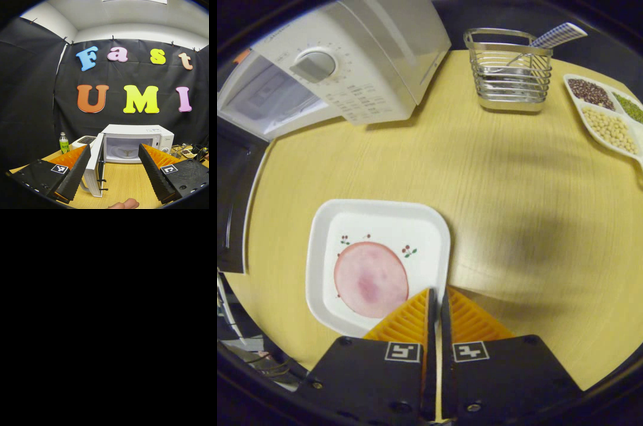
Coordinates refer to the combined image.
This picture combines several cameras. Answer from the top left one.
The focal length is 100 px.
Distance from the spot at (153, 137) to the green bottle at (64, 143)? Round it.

~52 cm

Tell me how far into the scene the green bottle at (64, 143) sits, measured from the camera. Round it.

~52 cm

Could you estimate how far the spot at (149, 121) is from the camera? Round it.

~79 cm

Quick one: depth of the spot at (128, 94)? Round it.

~86 cm

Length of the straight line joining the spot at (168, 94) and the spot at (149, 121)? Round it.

~35 cm

